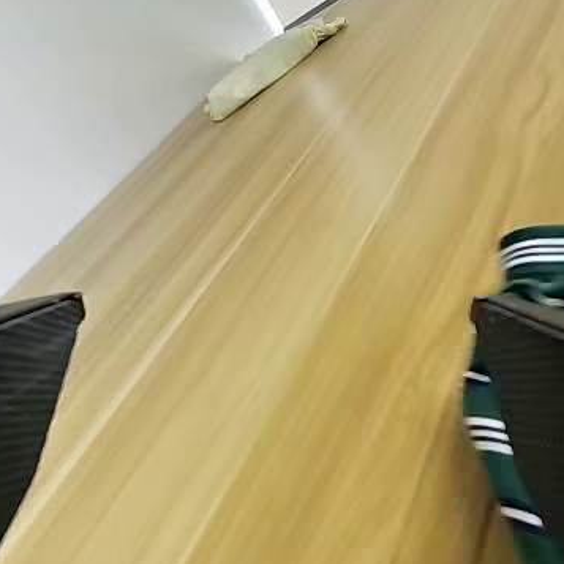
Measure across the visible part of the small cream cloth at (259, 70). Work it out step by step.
Real size ≈ 19.9 cm
Opposite edges: (205, 111), (323, 23)
Size in pixels = √((323 − 205)² + (111 − 23)²) = 147 px
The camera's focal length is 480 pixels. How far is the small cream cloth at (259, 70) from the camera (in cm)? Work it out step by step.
Distance = focal length × real size / size in pixels = 480 × 19.9 / 147 = 65.0 cm
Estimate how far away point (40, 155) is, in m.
0.689
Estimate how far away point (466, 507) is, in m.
0.136
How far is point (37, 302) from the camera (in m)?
0.085
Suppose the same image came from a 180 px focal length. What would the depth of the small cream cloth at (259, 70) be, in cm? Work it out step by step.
Distance = focal length × real size / size in pixels = 180 × 19.9 / 147 = 24.4 cm
